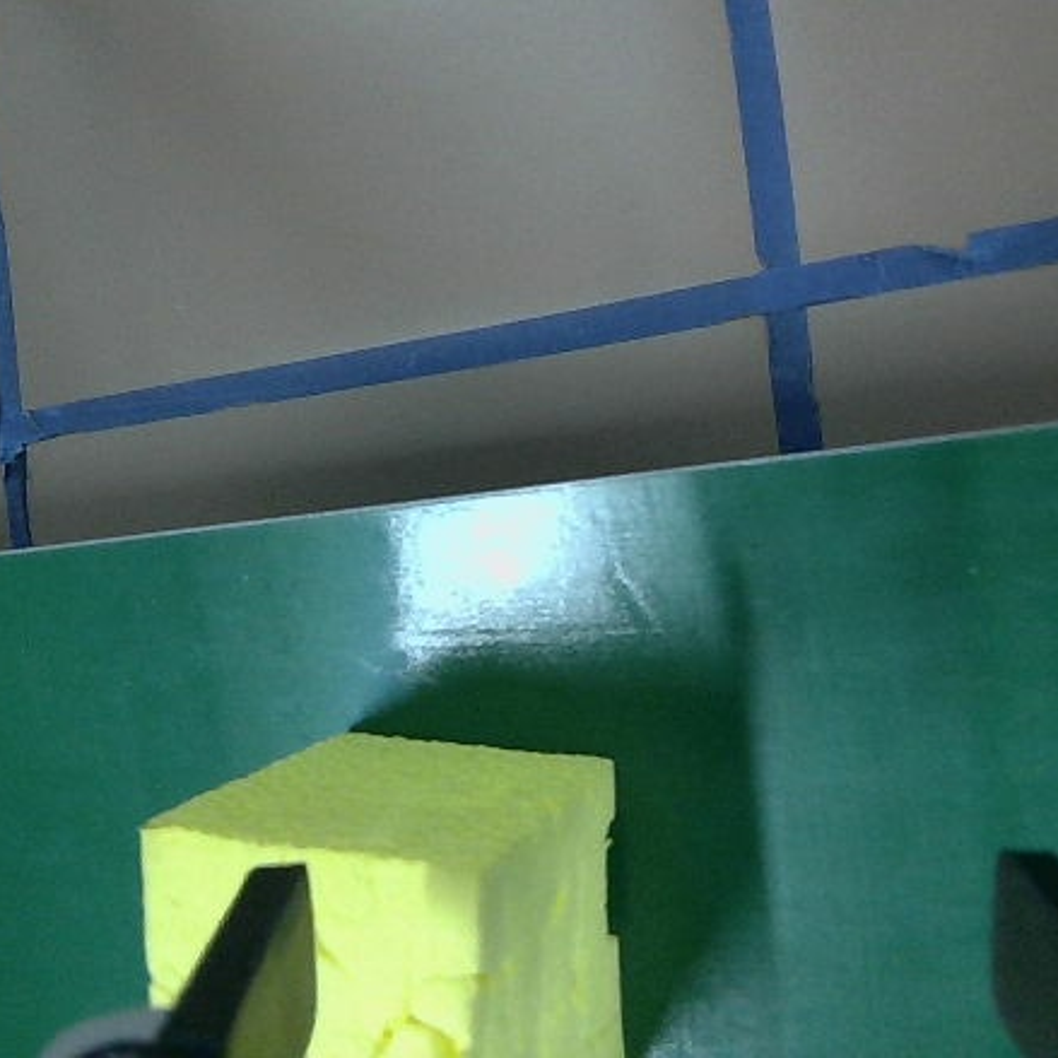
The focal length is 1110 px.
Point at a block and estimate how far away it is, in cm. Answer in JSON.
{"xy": [389, 902], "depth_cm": 16.6}
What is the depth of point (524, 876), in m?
0.175
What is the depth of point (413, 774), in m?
0.204
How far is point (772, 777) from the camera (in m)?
0.200
